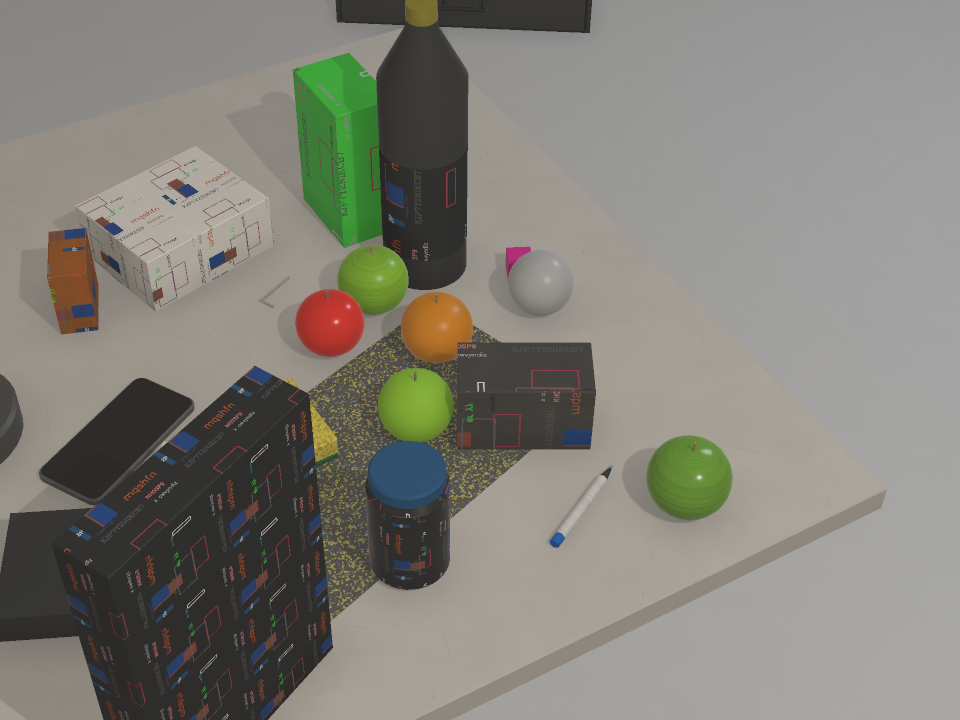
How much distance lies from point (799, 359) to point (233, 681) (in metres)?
1.570

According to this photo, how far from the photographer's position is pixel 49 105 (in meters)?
2.959

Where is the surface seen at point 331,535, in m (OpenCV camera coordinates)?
(-0.131, 0.154, 1.294)

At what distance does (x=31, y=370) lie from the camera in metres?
1.438

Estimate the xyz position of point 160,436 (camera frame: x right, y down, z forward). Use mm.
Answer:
(-297, 71, 1366)

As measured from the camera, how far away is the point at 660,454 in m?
1.289

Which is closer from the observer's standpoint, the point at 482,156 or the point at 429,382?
the point at 429,382

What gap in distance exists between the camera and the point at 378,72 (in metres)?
1.397

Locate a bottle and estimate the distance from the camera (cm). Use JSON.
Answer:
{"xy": [424, 150], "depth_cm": 140.8}

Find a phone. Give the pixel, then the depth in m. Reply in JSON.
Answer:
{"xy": [116, 440], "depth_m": 1.361}

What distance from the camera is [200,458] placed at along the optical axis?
95.7 centimetres

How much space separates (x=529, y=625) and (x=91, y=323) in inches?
21.94

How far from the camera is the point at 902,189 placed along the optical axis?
280.0 cm

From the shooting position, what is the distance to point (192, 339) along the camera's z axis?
1.473 metres

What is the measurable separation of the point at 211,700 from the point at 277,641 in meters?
0.074

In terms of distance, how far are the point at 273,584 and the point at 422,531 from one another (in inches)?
6.41

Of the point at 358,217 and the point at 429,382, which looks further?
the point at 358,217

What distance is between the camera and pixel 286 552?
106.9 cm

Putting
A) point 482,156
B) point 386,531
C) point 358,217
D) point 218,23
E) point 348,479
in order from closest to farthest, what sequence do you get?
1. point 386,531
2. point 348,479
3. point 358,217
4. point 482,156
5. point 218,23
